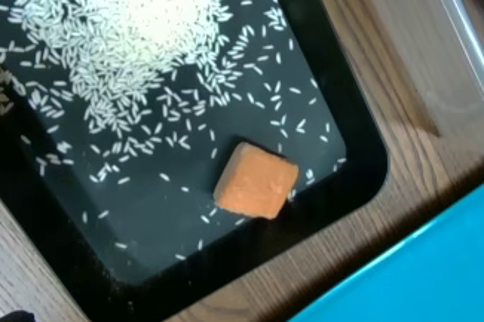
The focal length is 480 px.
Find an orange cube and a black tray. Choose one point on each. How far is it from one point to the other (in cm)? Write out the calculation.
Orange cube: at (259, 178), depth ≈ 27.3 cm
Black tray: at (137, 270), depth ≈ 29.3 cm
Gap in the image plane ≈ 9.3 cm
Depth gap = 29.3 − 27.3 = 2.0 cm
Total distance = √(gap in the image plane² + depth gap²) = √(9.3² + 2.0²) = 9.5 cm
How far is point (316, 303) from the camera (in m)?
0.314
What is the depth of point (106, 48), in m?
0.261
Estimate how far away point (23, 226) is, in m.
0.236
